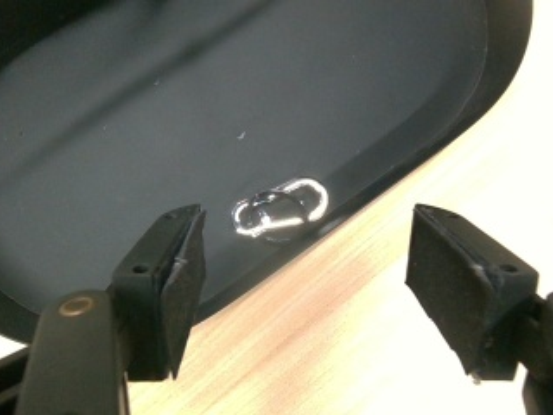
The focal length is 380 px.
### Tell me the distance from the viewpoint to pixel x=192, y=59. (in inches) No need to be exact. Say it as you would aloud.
seven inches

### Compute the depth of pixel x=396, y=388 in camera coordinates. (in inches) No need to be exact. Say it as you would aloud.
eight inches

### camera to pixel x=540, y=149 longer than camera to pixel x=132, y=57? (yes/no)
yes

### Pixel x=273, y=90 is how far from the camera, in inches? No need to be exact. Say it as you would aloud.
seven inches

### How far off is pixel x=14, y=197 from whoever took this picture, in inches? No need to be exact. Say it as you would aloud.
seven inches

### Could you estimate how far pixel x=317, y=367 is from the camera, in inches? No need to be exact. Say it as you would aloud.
seven inches

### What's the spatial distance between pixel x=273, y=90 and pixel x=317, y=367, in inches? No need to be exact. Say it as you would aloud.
five inches

